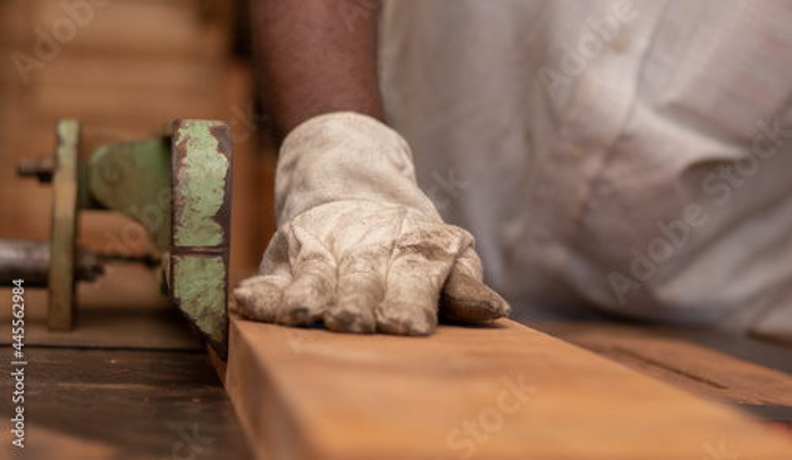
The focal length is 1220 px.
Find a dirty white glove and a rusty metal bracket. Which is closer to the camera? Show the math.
Dirty white glove: at (361, 240), depth ≈ 82.3 cm
Rusty metal bracket: at (64, 227), depth ≈ 102.0 cm
Compare the depths: 82.3 < 102.0
Answer: dirty white glove
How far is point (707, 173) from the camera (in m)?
1.23
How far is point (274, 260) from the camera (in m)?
0.86
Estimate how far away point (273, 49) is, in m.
1.12
